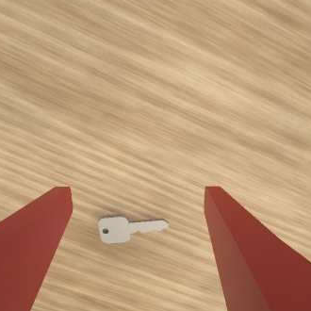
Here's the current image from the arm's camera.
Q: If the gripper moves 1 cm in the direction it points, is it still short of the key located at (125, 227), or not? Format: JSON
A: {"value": true}
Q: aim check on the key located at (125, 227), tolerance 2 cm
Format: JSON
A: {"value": false}
